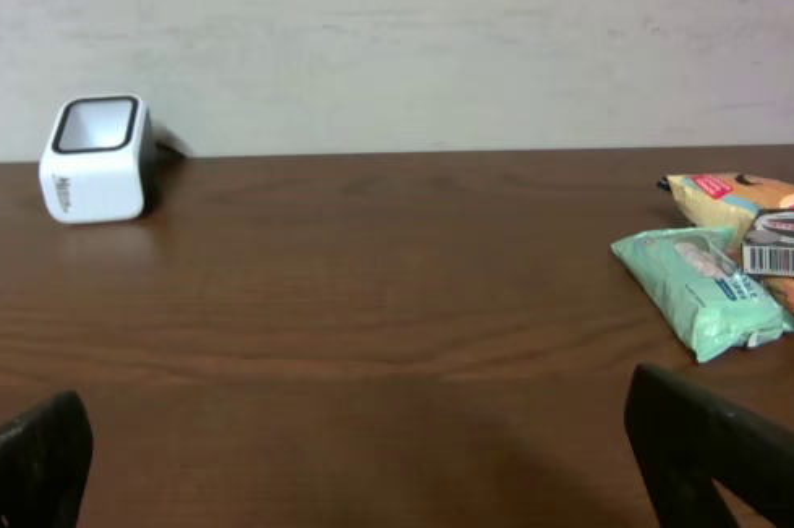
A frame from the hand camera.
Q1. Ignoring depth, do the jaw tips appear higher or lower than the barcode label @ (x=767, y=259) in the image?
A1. lower

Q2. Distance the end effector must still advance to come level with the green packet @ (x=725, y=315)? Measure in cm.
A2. 20.0cm

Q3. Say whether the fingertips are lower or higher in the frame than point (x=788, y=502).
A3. higher

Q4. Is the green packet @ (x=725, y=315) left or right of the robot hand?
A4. right

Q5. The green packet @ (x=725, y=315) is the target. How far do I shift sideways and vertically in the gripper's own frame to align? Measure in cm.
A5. right 23.3cm, down 10.7cm

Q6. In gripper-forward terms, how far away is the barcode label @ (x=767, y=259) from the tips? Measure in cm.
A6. 22.1cm

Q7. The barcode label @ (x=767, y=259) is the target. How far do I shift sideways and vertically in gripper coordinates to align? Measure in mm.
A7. right 265mm, down 80mm

